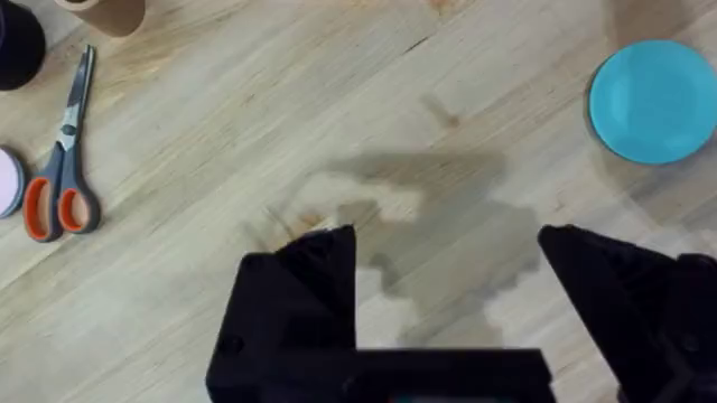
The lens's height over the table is 40.7 centimeters.
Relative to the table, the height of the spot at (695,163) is 0.0 centimeters.
